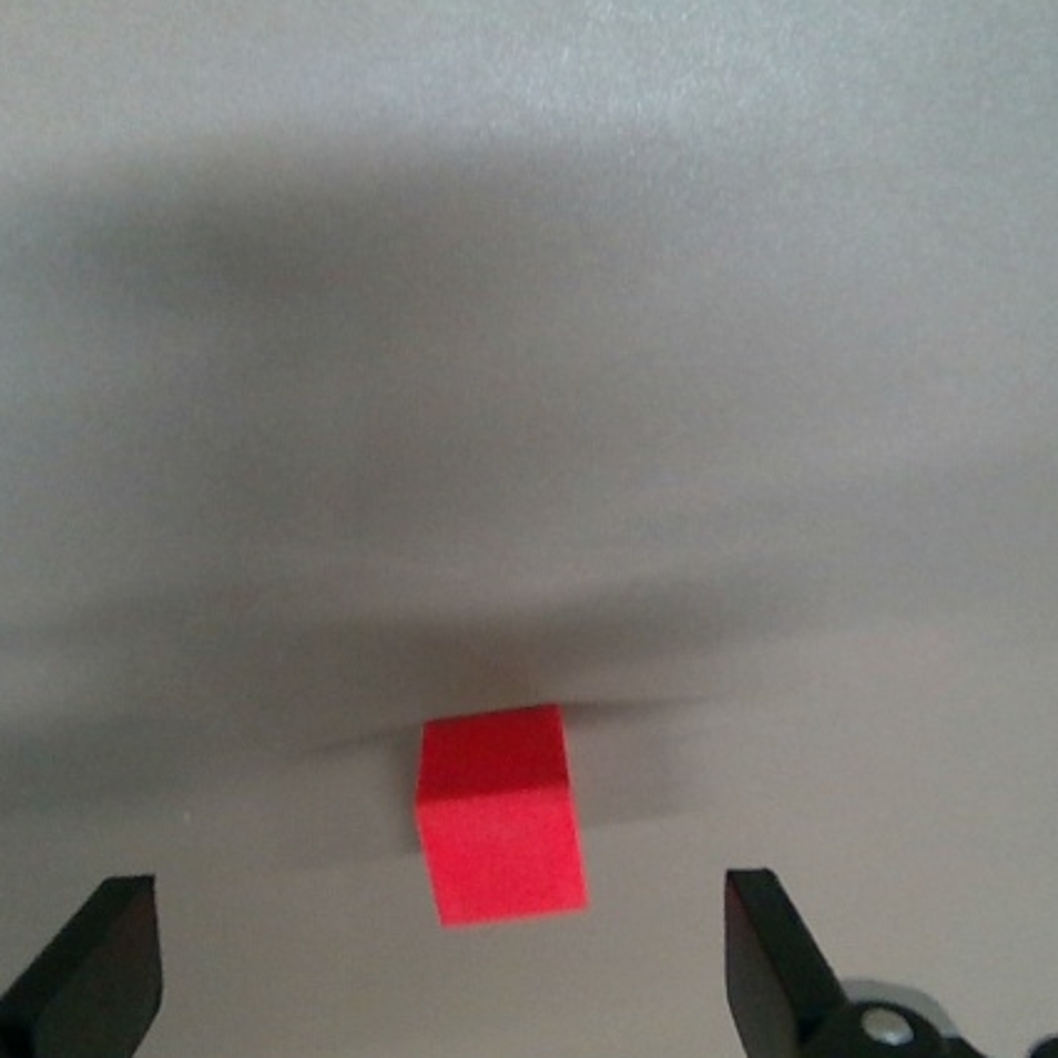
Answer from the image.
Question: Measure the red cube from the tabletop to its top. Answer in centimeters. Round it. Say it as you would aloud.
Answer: three centimetres

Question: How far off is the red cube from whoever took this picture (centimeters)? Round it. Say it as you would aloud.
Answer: twenty-one centimetres

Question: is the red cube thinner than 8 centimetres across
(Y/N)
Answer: Y

